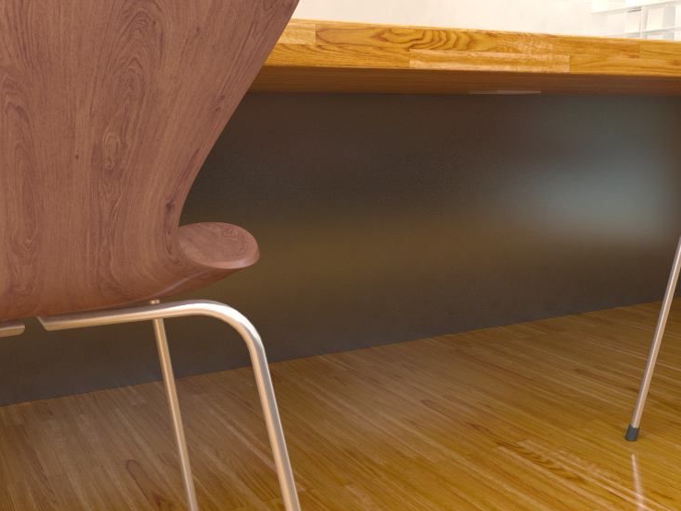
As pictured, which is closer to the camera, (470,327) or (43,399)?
(43,399)

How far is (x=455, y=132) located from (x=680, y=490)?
3.19 ft

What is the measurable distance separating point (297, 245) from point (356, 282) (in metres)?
0.17

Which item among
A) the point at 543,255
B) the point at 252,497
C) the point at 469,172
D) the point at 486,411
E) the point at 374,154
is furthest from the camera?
the point at 543,255

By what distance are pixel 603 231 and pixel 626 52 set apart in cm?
110

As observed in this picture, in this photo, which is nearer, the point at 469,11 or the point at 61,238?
the point at 61,238

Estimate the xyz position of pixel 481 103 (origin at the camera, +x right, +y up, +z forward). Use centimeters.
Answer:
(32, 35, 188)

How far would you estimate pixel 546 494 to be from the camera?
1.11 meters

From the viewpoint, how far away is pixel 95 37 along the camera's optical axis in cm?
52

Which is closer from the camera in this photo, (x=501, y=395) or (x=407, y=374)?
(x=501, y=395)

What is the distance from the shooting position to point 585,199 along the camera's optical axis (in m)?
2.08

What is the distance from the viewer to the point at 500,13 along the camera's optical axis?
12.2 metres

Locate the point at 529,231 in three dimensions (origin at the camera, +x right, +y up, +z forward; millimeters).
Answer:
(463, 58, 2003)

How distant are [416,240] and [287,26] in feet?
3.42

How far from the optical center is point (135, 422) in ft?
4.52

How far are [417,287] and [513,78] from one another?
78cm

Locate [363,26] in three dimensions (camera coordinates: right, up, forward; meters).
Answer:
(0.03, 0.25, 0.89)

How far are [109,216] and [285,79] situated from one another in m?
0.63

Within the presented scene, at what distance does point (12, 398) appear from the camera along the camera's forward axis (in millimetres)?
1470

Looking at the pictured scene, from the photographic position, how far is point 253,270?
1663mm

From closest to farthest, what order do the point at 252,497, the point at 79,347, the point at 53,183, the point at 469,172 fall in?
the point at 53,183 → the point at 252,497 → the point at 79,347 → the point at 469,172

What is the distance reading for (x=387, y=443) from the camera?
1.28 meters

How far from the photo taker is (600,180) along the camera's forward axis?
82.5 inches
